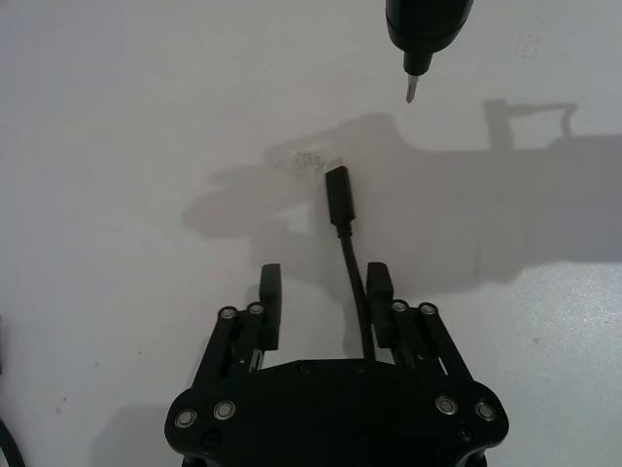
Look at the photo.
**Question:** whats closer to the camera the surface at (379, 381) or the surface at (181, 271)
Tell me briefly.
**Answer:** The surface at (379, 381), it seems.

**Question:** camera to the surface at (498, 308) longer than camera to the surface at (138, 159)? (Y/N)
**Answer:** N

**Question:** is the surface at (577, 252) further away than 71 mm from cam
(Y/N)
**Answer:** Y

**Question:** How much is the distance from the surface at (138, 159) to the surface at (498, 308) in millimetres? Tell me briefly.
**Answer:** 204 mm or so.

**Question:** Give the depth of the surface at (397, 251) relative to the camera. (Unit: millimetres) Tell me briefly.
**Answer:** Approximately 177 mm.

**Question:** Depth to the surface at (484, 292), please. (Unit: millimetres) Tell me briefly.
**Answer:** Its depth is about 164 mm.

